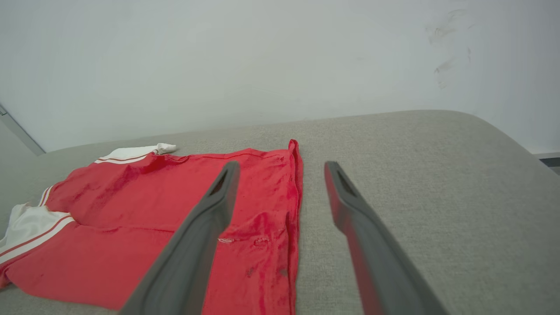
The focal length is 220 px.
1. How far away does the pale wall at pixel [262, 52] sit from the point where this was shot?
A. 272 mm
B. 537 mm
B
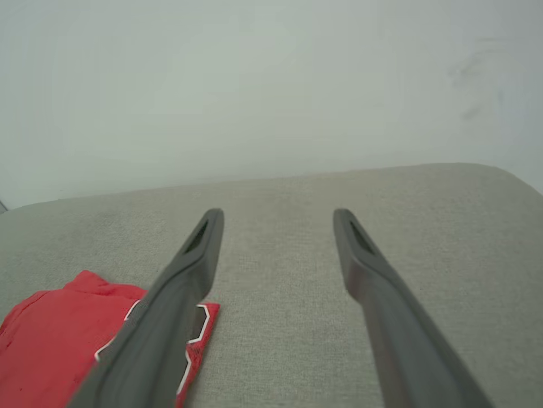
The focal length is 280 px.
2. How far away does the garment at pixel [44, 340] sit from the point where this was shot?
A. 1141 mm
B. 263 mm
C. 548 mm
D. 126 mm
B
